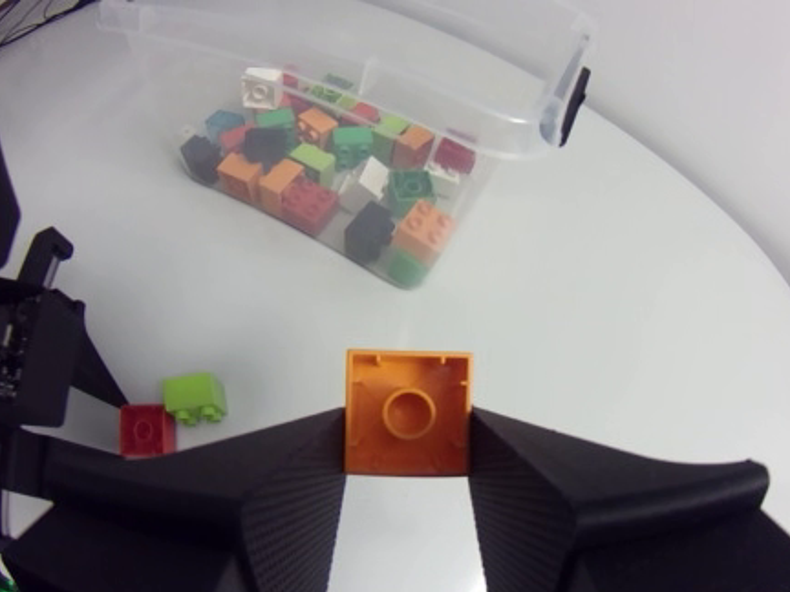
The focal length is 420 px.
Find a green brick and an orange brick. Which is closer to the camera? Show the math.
Green brick: at (192, 393), depth ≈ 20.8 cm
Orange brick: at (406, 408), depth ≈ 9.6 cm
Depths: 9.6 < 20.8
Closer: orange brick
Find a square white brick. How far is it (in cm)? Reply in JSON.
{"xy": [260, 79], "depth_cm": 17.2}
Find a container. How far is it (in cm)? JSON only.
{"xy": [362, 167], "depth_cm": 20.1}
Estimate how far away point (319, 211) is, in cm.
26.2
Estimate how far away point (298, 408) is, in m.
0.247
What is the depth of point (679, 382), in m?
0.304
